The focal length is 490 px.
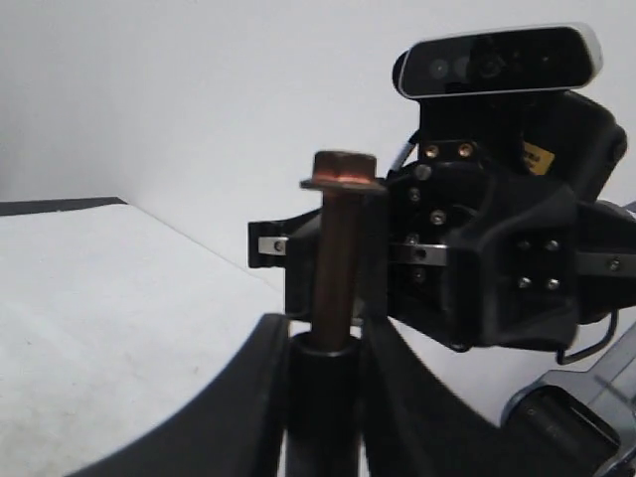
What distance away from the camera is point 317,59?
681mm

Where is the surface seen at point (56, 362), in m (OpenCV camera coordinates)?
(-0.236, 0.131, 0.446)

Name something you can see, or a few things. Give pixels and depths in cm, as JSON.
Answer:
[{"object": "black sleeve", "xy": [322, 401], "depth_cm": 10.5}]

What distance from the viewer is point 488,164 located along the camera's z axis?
183 mm

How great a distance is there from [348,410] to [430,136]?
0.433ft

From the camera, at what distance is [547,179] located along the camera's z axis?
158 mm

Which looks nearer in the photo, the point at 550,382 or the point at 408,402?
the point at 408,402

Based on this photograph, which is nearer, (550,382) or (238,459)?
(238,459)

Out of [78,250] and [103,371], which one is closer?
[103,371]

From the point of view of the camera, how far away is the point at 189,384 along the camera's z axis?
0.496 m

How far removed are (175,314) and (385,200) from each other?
501mm

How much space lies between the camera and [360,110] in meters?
0.677

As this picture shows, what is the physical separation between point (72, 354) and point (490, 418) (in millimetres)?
550

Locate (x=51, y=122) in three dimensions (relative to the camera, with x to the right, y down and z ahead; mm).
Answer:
(-458, -162, 848)

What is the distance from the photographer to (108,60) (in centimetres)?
79.1

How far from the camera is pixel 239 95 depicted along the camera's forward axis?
2.405ft

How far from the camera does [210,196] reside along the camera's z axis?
785 mm
